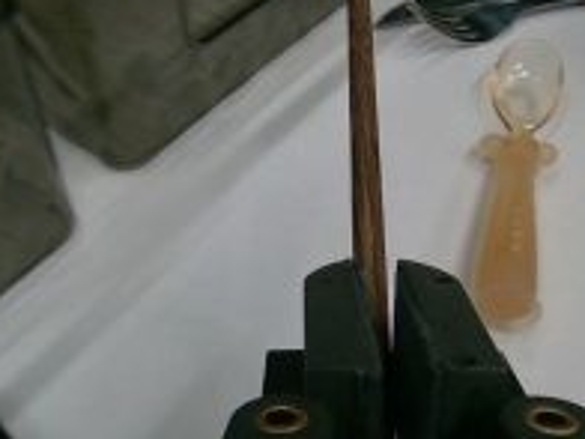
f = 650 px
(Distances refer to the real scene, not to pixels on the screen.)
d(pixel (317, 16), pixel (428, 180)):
9.5cm.
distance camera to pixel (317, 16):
28.3cm.
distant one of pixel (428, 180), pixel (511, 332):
Pixel (428, 180).
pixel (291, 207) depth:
22.1cm.
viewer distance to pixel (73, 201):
21.7cm.
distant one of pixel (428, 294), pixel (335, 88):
Pixel (335, 88).
